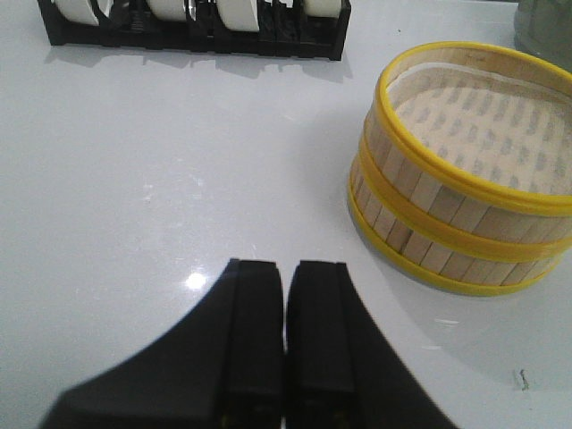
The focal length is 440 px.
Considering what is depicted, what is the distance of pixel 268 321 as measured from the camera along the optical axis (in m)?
0.089

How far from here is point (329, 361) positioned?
0.078 m

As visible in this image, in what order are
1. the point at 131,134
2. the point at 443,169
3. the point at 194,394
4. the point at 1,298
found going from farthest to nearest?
the point at 131,134
the point at 1,298
the point at 443,169
the point at 194,394

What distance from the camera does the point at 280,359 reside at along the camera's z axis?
79 mm

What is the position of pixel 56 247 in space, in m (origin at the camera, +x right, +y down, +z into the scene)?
(-0.202, 0.046, 0.388)

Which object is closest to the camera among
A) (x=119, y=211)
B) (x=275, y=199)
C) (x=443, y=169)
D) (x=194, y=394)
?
(x=194, y=394)

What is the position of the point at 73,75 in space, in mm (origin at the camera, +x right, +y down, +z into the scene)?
(-269, -150, 558)

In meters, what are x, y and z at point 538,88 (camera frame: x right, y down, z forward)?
(0.255, -0.108, 0.447)

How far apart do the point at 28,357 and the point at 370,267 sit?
0.937 ft

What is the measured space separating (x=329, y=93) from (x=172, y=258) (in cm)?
32.0

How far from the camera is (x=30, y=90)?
529 mm

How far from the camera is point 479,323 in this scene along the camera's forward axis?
38.2 centimetres

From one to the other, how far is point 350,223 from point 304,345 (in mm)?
365

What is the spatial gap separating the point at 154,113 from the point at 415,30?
0.463 metres

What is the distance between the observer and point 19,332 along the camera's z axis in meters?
0.335

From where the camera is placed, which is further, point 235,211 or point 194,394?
point 235,211

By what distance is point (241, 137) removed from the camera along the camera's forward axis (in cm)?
51.3

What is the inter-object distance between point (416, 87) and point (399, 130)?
122mm

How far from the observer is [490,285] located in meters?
0.391

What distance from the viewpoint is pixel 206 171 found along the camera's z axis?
46.9 cm

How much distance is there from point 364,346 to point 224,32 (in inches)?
23.61

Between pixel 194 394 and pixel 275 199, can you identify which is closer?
pixel 194 394
